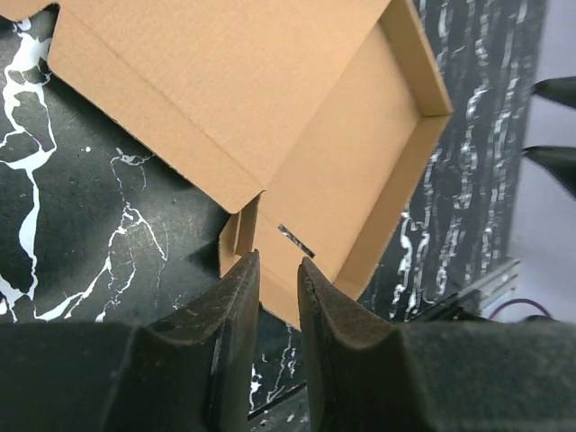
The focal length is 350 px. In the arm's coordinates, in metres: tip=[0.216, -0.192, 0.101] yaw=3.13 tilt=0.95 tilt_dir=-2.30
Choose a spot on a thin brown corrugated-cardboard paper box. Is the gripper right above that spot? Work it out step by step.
Thin brown corrugated-cardboard paper box: pixel (302, 112)
Spot straight below the gripper: (180, 226)
Error right in the image ≈ 0.071 m
Error up in the image ≈ 0.069 m
Image right, in the arm's axes = (cos(yaw), sin(yaw)) = (cos(3.13), sin(3.13)) = (-1.000, 0.012)
Image up, in the arm's axes = (-sin(yaw), cos(yaw)) = (-0.012, -1.000)
Move = error right · image right + error up · image up = 0.071 · (-1.000, 0.012) + 0.069 · (-0.012, -1.000) = (-0.072, -0.068) m
New position = tip + move = (0.216, -0.192) + (-0.072, -0.068) = (0.144, -0.260) m
Distance to move = √((-0.072)² + (-0.068)²) = 0.099 m
Lined up (within 0.02 m)? 0.099 ≥ 0.02, so no
